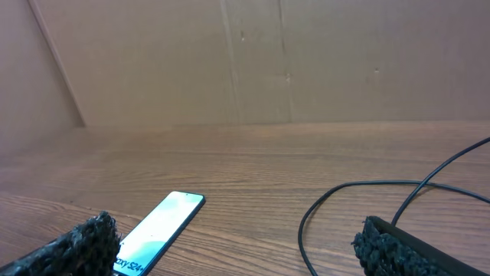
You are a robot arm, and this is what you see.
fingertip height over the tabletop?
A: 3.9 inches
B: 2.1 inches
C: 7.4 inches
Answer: C: 7.4 inches
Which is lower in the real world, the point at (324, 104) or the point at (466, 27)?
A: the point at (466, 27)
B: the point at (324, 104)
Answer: B: the point at (324, 104)
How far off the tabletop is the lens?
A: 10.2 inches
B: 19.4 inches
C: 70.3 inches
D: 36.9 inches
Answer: A: 10.2 inches
